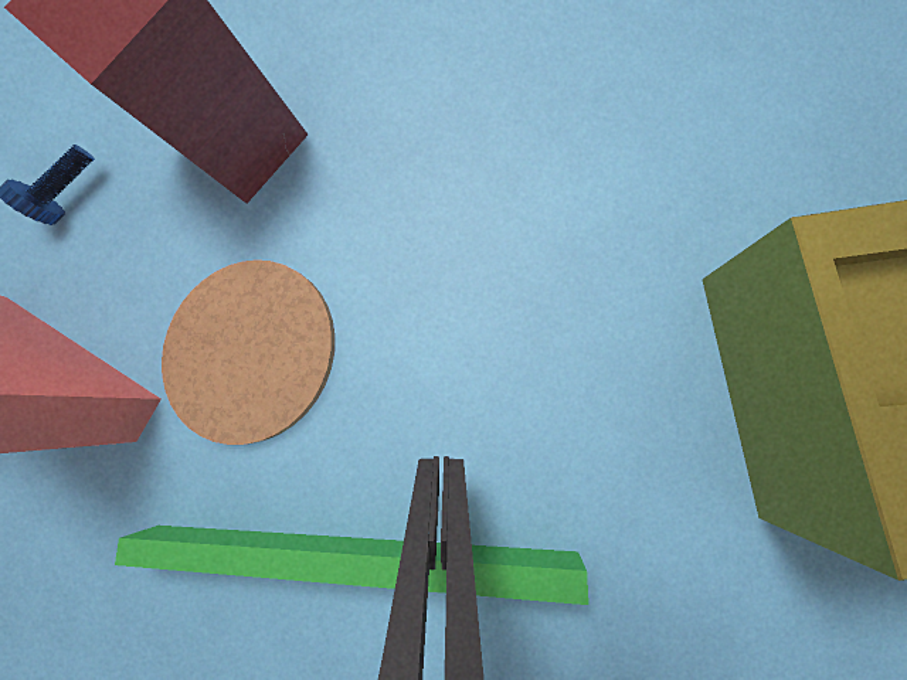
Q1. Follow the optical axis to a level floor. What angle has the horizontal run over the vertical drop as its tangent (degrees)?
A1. 14°

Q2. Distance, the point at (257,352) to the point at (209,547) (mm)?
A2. 79 millimetres

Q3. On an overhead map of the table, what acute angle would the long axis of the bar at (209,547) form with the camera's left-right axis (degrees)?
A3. 0°

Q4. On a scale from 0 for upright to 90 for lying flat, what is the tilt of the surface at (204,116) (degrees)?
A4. 0°

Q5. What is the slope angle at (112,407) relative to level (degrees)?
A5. 90°

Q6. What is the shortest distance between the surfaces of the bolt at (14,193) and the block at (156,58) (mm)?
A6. 43 millimetres

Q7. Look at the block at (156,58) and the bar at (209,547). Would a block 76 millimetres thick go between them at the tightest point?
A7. yes

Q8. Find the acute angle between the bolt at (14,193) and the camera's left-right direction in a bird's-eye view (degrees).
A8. 45°

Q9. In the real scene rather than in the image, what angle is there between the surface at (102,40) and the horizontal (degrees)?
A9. 0°

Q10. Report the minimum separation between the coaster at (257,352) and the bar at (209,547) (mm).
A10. 36 millimetres

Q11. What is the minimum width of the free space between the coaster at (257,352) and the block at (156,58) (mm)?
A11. 33 millimetres

